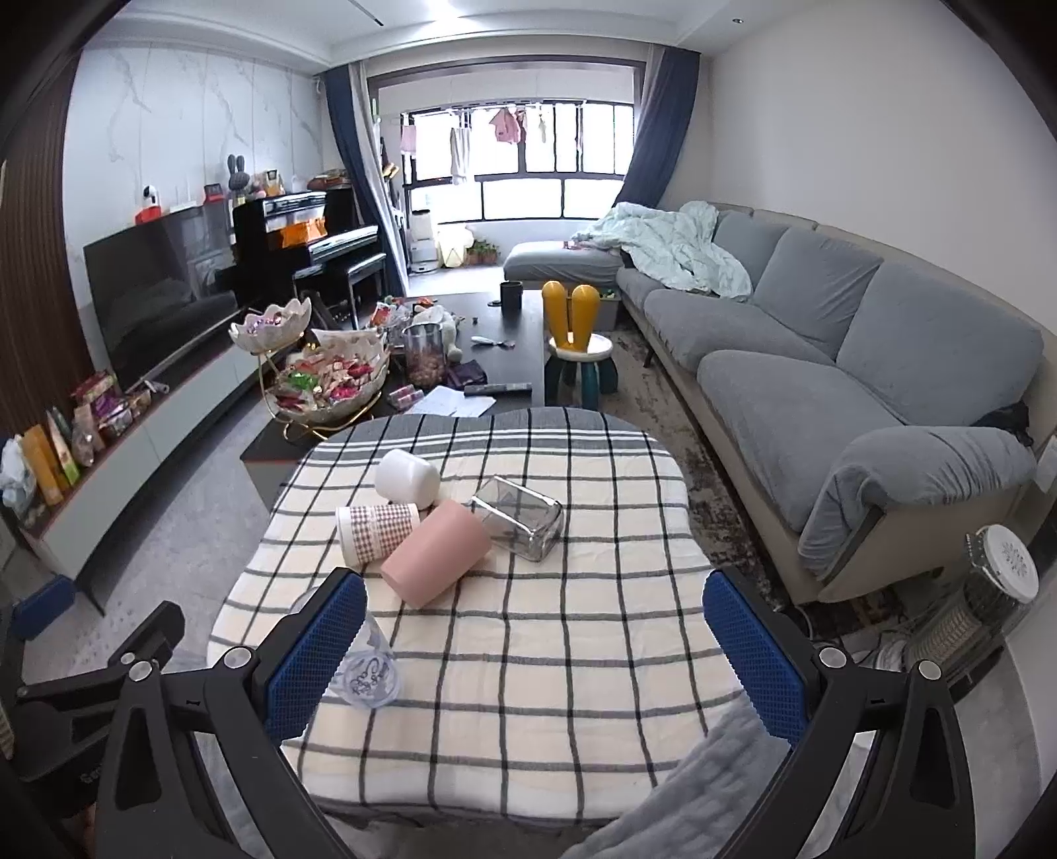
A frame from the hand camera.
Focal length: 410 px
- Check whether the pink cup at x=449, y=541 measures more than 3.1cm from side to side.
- Yes
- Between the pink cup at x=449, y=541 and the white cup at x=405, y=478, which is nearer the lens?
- The pink cup
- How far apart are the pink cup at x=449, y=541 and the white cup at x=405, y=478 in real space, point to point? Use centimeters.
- ~12.7cm
